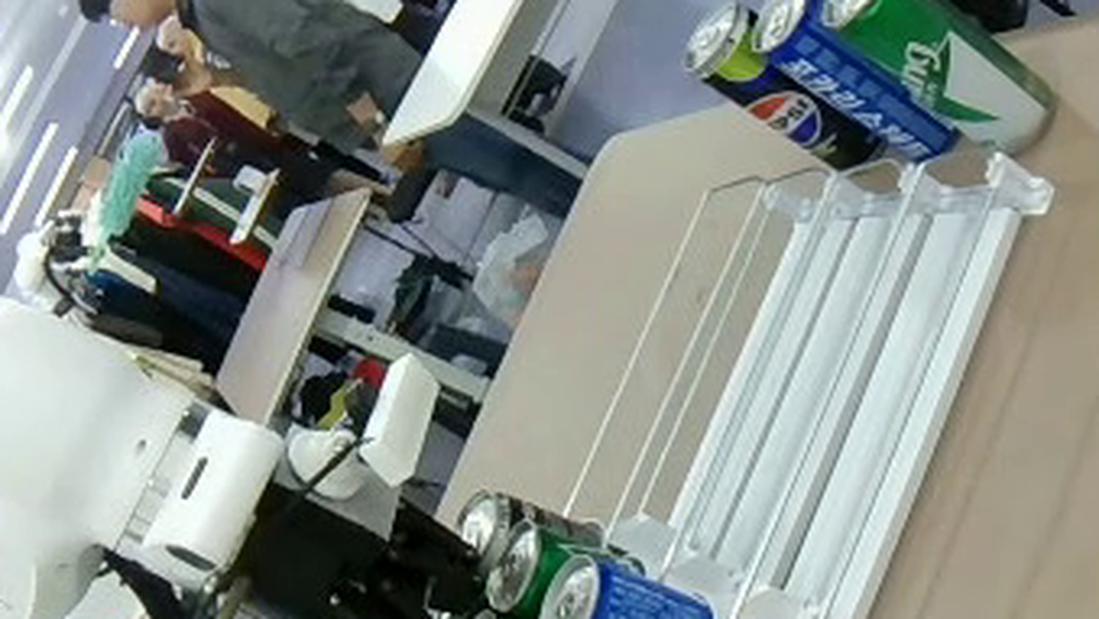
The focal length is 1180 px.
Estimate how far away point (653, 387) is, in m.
0.890
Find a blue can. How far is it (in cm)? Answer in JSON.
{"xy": [799, 46], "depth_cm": 64.1}
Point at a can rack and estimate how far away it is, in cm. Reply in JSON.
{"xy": [799, 413], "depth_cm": 70.0}
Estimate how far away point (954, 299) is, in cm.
62.0
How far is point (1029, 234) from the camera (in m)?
0.599
